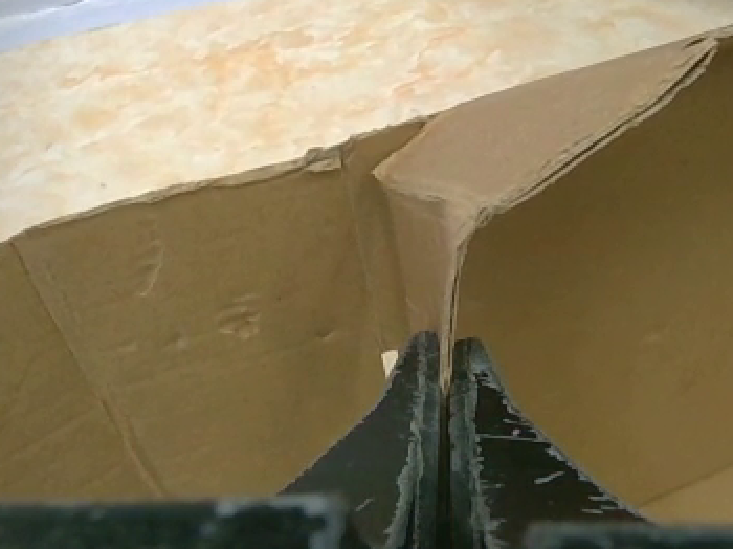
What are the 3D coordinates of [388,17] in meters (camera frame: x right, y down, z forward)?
(0.016, -0.177, 0.562)

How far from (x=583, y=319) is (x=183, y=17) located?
46.6 cm

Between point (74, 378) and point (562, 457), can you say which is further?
point (74, 378)

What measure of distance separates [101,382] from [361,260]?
59 mm

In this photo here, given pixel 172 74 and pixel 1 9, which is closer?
pixel 172 74

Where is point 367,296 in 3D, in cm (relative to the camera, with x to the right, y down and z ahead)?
(0.1, 0.5, 18.4)

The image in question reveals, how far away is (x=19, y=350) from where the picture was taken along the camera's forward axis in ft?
0.536

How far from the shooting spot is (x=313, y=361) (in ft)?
0.623

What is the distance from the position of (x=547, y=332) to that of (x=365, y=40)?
1.244ft

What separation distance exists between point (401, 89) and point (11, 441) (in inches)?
14.53

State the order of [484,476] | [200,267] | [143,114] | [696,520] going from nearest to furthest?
[484,476], [200,267], [696,520], [143,114]

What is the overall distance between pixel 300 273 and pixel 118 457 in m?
0.058

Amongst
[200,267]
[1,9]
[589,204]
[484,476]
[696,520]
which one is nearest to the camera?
[484,476]

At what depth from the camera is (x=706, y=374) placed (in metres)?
0.243

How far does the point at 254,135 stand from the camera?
0.479 meters

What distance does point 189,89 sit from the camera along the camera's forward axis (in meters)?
0.523

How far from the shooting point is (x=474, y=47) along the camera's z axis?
1.716ft

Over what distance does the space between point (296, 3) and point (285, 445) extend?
0.456 metres

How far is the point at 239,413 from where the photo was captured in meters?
0.191

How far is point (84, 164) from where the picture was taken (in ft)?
1.564

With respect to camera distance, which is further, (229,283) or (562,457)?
(229,283)

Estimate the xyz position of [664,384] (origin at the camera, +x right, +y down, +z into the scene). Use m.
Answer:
(0.090, 0.033, 0.238)

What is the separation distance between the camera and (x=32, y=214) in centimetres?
45.0
